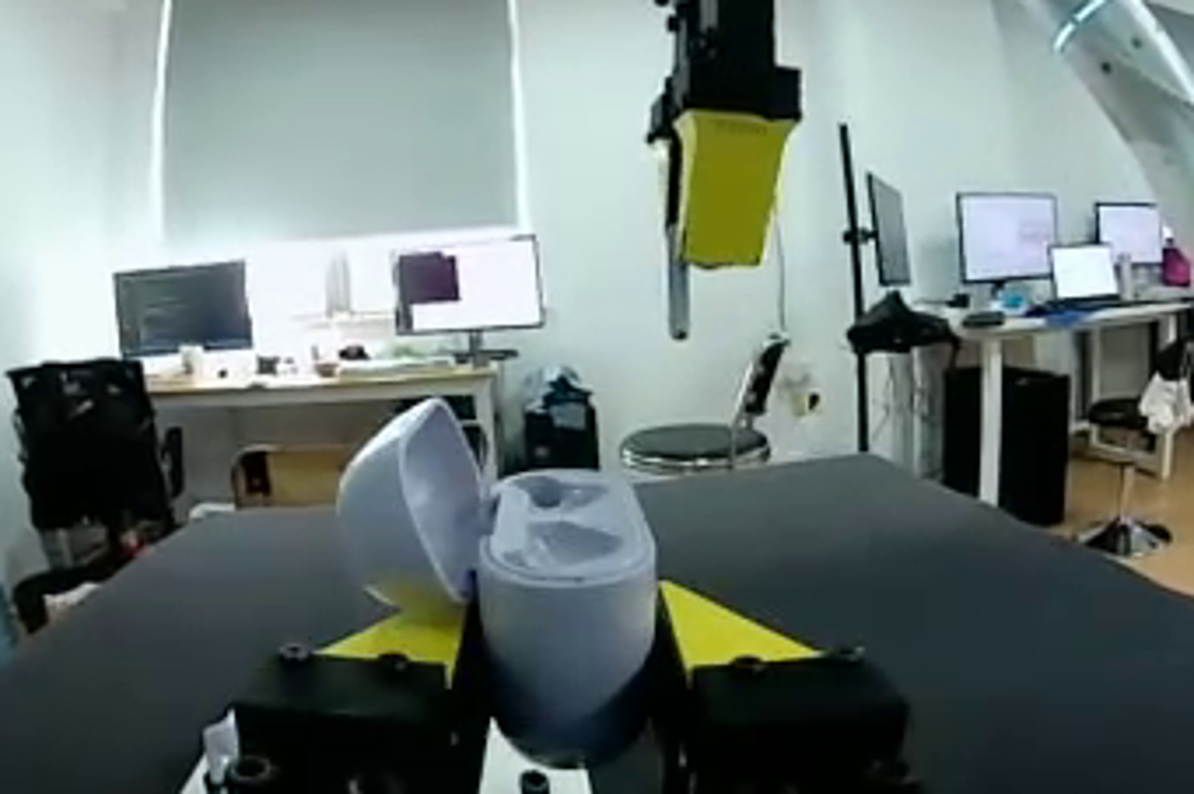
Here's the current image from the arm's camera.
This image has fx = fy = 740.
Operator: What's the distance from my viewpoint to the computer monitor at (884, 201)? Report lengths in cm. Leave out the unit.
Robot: 223.6
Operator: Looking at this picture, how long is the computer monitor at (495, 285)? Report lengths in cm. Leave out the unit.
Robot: 51.7
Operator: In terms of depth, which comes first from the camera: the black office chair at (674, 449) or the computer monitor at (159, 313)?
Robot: black office chair
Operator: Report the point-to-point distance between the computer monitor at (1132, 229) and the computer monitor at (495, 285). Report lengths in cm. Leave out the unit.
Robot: 296.4
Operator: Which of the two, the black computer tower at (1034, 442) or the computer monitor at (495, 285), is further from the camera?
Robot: computer monitor
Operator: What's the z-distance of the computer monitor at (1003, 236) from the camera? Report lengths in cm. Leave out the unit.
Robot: 246.7
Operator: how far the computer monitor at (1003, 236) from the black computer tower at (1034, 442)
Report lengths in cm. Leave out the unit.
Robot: 84.3
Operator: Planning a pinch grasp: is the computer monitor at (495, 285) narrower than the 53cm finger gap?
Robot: Yes
